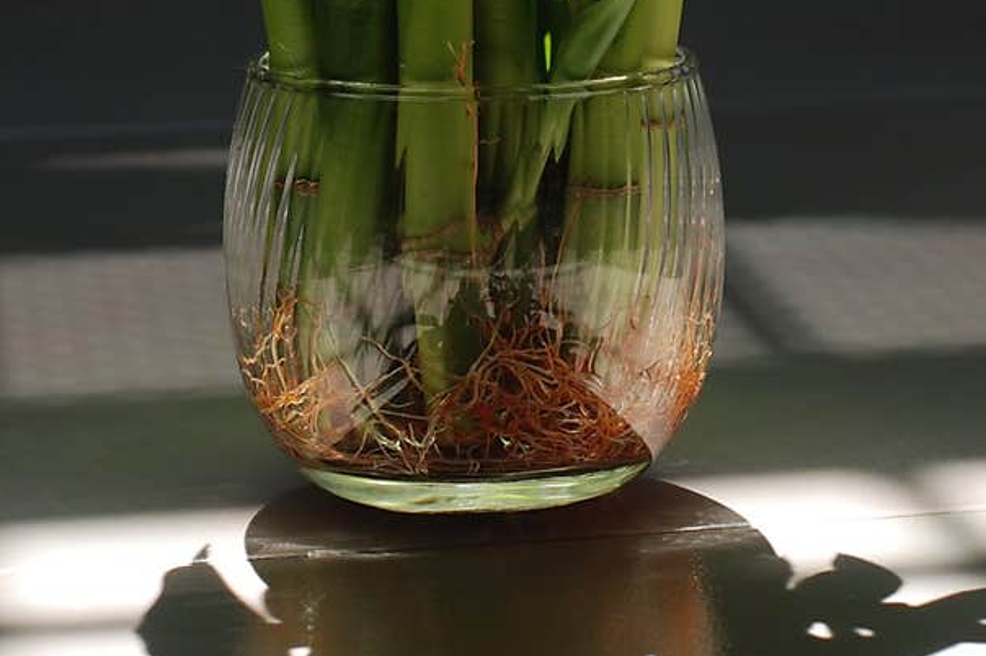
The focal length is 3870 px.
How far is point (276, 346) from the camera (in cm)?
76.8
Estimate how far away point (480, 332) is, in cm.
75.2
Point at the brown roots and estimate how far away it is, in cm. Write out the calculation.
Pixel: (480, 408)
Opposite edges: (255, 403), (696, 390)
Size in the image = sqrt((696 - 255)**2 + (403 - 390)**2) = 441 px
True size ~ 8.7 cm
Distance = focal length * true size / size in the image = 3870 * 8.7 / 441 = 76.3 cm
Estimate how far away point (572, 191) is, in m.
0.756
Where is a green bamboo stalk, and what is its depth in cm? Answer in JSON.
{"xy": [436, 72], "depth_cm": 75.0}
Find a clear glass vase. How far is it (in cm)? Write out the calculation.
Pixel: (474, 283)
Opposite edges: (230, 291), (720, 270)
Size in the image = sqrt((720 - 230)**2 + (291 - 270)**2) = 490 px
True size ~ 9.6 cm
Distance = focal length * true size / size in the image = 3870 * 9.6 / 490 = 75.8 cm
